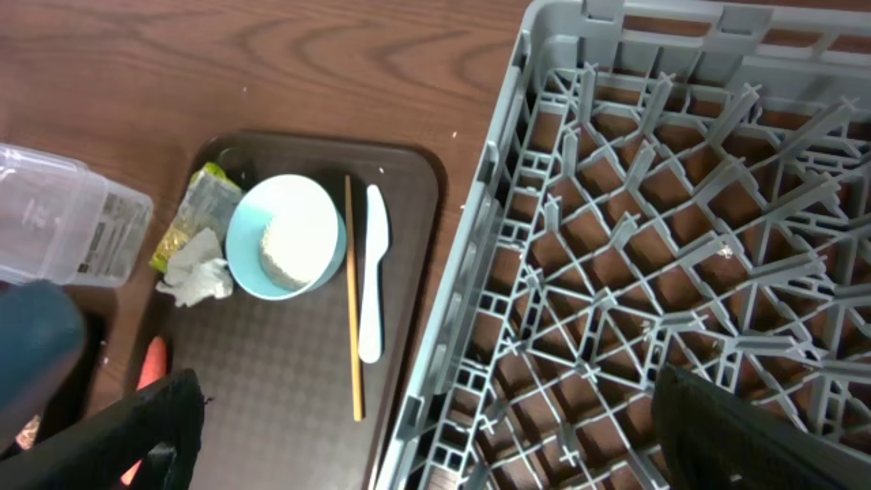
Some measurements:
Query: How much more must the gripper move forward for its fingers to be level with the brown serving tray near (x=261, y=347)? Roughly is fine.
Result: About 11 inches along the axis.
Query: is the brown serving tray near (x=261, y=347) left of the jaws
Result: yes
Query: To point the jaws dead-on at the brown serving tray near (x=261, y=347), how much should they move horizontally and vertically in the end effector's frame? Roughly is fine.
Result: It's 7 inches left and 8 inches down in the gripper's frame.
